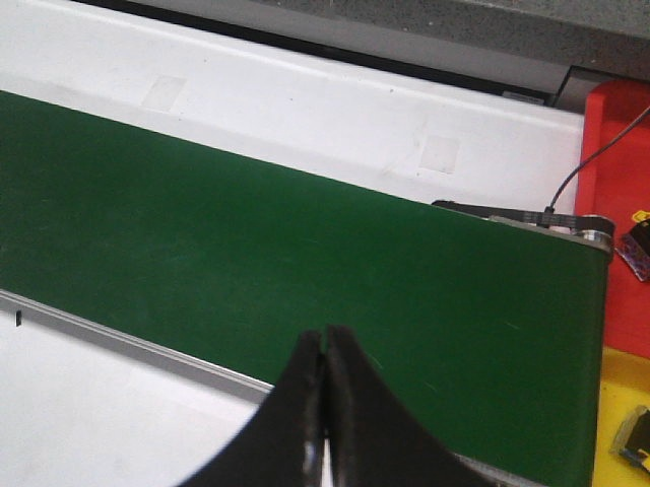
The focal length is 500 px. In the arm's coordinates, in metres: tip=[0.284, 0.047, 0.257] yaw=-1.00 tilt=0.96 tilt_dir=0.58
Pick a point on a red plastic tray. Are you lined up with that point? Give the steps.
Red plastic tray: pixel (614, 183)
Spot straight below the gripper: (339, 481)
Error right in the image ≈ 0.238 m
Error up in the image ≈ 0.231 m
Image right, in the arm's axes = (cos(yaw), sin(yaw)) = (cos(-1.00), sin(-1.00)) = (0.540, -0.841)
Image up, in the arm's axes = (-sin(yaw), cos(yaw)) = (0.841, 0.540)
Move = error right * image right + error up * image up = 0.238 * (0.540, -0.841) + 0.231 * (0.841, 0.540) = (0.323, -0.075) m
New position = tip + move = (0.284, 0.047) + (0.323, -0.075) = (0.607, -0.028) m
Length of the move = sqrt(0.323^2 + (-0.075)^2) = 0.332 m
Lined up (within 0.02 m)? 0.332 >= 0.02, so no
